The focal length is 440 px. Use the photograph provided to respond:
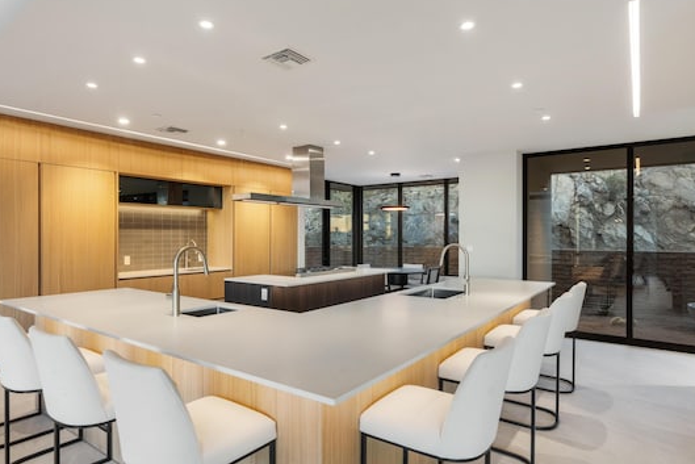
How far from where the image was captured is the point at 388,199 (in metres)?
9.54

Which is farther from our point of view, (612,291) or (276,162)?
(276,162)

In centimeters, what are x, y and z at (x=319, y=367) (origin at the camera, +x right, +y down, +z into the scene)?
(-11, 51, 162)

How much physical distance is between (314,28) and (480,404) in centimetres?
202

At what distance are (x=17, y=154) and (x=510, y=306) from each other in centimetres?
456

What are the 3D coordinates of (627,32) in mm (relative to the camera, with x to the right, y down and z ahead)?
(1534, -1096, 2482)

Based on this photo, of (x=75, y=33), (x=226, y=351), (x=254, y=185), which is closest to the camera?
(x=226, y=351)

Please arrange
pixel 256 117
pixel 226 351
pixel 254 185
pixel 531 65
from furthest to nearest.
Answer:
pixel 254 185 → pixel 256 117 → pixel 531 65 → pixel 226 351

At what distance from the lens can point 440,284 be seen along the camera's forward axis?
426 centimetres

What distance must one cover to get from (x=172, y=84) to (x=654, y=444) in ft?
13.5

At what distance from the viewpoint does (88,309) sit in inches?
108

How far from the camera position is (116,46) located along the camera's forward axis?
255 cm

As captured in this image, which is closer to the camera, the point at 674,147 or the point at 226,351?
the point at 226,351

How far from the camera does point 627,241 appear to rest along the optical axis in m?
5.52

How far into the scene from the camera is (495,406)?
1674mm

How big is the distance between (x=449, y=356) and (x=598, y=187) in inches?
166

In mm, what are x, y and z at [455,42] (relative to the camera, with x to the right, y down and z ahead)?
(622, -1098, 2580)

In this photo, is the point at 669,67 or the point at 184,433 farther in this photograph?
the point at 669,67

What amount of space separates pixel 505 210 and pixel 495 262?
0.70 m

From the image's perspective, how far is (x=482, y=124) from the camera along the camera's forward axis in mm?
4512

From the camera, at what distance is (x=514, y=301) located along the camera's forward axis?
132 inches

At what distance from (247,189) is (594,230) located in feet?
15.6

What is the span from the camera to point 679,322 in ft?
17.2
